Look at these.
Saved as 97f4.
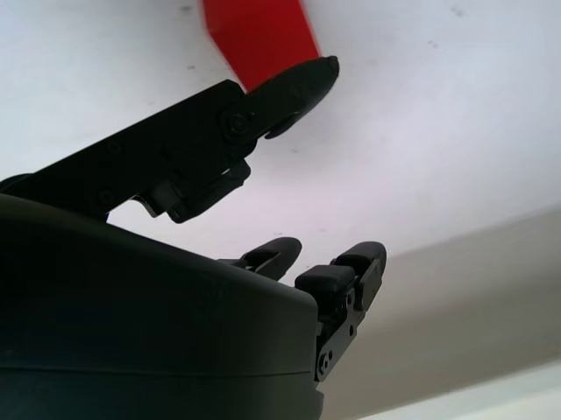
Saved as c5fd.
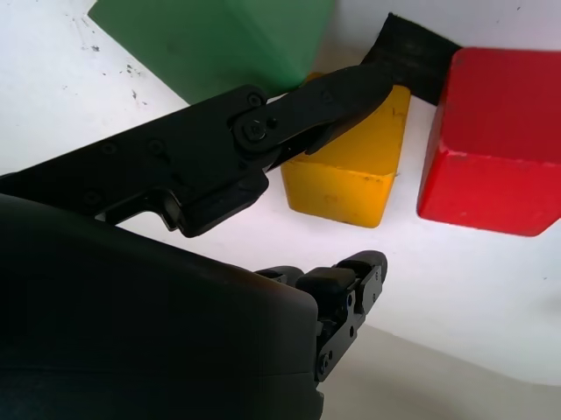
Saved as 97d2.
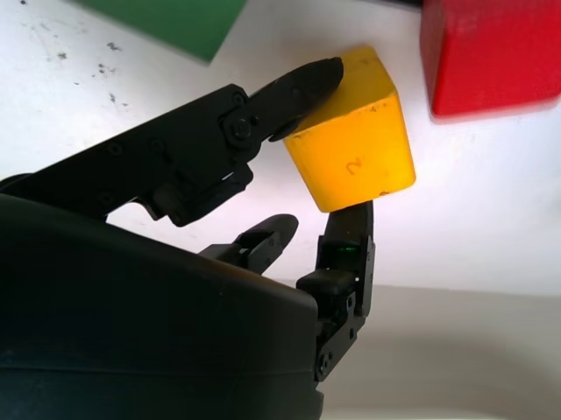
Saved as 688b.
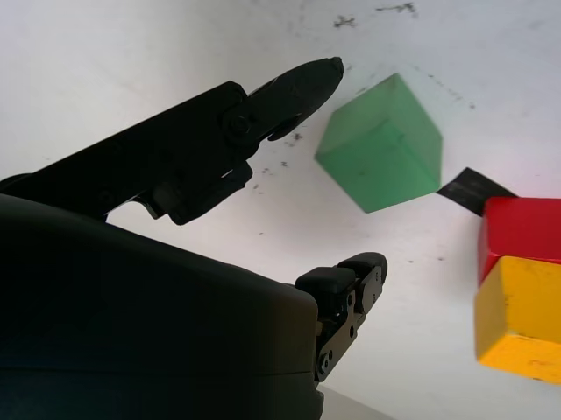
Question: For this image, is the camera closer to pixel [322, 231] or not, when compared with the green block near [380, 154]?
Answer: No

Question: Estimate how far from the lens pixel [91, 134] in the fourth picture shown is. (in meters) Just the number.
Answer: 0.307

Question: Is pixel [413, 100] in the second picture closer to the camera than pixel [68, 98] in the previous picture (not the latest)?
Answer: Yes

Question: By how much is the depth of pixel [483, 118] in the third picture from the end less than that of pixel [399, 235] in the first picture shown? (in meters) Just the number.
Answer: 0.457

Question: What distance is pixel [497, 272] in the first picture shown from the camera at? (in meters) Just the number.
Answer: 0.806

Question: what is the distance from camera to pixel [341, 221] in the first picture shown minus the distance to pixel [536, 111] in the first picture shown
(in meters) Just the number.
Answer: 0.103

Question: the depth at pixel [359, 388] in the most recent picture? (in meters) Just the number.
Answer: 0.626

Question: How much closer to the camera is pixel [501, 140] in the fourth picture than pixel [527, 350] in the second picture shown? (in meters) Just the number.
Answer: 0.295

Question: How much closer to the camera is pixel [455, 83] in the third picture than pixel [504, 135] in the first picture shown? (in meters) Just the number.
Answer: 0.274

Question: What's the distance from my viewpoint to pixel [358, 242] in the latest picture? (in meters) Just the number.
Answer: 0.306

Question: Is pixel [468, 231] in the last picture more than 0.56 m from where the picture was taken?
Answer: No

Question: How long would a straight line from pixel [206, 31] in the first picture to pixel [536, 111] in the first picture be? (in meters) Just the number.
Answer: 0.355

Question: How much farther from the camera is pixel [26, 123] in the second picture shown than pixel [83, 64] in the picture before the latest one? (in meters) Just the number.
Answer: 0.110

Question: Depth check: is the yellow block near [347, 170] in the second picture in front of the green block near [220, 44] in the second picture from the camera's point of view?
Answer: No

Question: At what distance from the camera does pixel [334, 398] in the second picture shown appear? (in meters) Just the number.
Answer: 0.817

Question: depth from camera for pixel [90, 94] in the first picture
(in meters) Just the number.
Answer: 0.226

